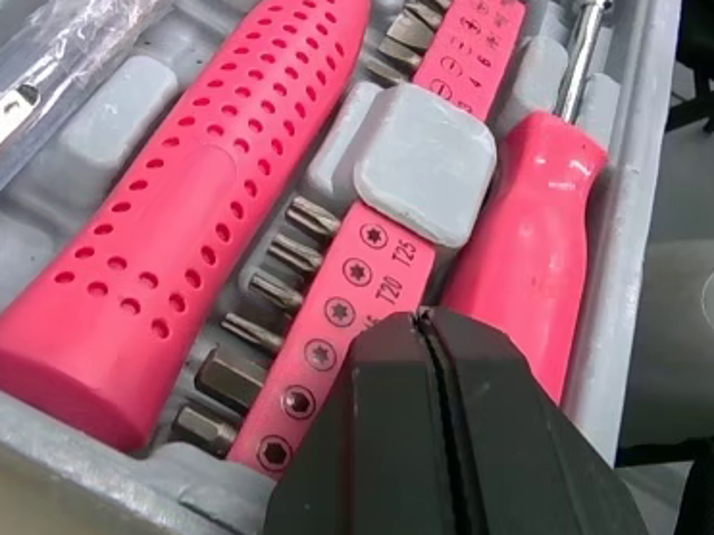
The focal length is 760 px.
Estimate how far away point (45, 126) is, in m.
0.110
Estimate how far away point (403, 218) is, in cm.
11.9
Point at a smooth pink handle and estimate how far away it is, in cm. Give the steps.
Position in the image: (520, 276)
Opposite edges: (472, 240), (586, 263)
Size in pixels = √((586 − 472)² + (263 − 240)²) = 116 px
True size ≈ 2.0 cm
Distance = focal length × true size ÷ size in pixels = 760 × 2.0 ÷ 116 = 13.1 cm
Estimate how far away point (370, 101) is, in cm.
13.5
